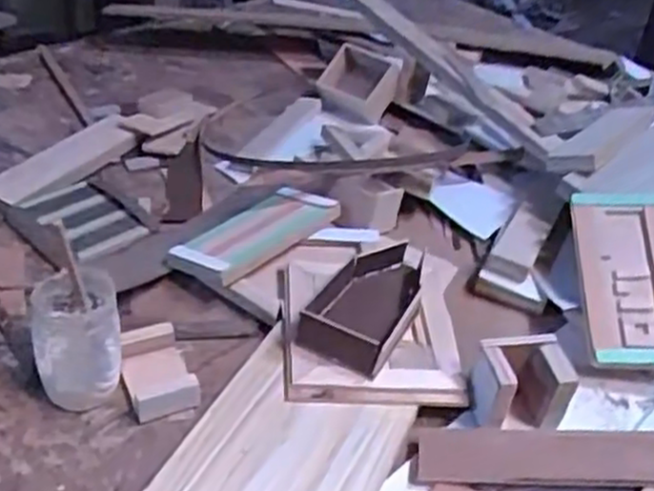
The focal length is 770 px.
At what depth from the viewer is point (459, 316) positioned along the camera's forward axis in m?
0.765

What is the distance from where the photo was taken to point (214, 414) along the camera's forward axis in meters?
0.585

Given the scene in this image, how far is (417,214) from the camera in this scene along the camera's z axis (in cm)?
85.3

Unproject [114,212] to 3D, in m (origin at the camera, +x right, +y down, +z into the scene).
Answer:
(-0.215, -0.034, 0.774)

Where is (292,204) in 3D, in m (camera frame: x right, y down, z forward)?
(-0.036, -0.043, 0.801)

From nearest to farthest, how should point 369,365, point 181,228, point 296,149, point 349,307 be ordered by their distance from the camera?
point 369,365
point 349,307
point 181,228
point 296,149

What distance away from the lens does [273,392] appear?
0.603 metres

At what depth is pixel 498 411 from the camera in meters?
0.597

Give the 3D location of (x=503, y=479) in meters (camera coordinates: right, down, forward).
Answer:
(0.130, 0.171, 0.558)

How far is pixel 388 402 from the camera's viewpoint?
608 millimetres

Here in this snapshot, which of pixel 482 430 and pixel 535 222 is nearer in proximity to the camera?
pixel 482 430

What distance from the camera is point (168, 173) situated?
34.59 inches

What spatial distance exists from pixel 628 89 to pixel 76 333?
77.8 centimetres

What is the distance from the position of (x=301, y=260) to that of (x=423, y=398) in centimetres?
20.3

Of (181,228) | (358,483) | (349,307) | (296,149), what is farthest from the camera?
(296,149)

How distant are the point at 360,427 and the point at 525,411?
0.455 feet

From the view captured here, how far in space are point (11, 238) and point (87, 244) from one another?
0.254 ft

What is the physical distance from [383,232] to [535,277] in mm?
160

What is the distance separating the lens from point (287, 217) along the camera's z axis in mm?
778

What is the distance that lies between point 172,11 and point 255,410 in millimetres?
739

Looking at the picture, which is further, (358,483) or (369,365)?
(369,365)

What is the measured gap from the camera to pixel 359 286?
2.283ft
